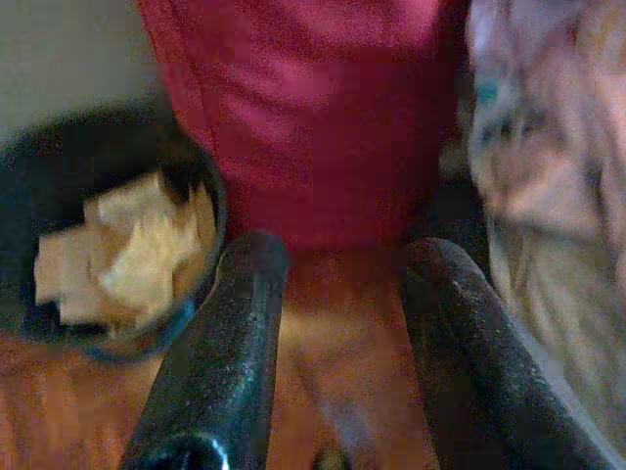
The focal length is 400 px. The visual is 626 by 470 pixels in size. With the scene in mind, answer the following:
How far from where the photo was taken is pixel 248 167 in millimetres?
499

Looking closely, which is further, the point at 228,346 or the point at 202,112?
the point at 202,112

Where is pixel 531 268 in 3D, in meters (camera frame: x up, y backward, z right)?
(-0.040, -0.457, 0.256)

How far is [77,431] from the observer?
64.8cm

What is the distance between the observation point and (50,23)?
1.338ft

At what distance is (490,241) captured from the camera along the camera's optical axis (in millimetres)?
511

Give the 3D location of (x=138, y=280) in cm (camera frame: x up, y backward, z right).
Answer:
(-6.6, -56.2, -24.7)

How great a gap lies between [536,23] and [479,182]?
163 millimetres

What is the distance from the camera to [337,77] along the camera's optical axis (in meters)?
0.397

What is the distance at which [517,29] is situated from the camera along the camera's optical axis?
348mm

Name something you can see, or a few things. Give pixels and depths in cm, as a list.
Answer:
- dark round bin (108, 245): 60.2 cm

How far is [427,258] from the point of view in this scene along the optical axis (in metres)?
0.091

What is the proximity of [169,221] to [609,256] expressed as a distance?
562mm

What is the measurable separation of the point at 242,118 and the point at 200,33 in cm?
11.2

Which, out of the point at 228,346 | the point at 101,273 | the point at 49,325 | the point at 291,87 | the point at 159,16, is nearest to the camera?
the point at 228,346

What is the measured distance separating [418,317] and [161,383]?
0.057 m

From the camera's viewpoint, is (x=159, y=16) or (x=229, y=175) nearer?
(x=159, y=16)

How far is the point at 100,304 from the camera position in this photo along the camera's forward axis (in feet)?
1.742
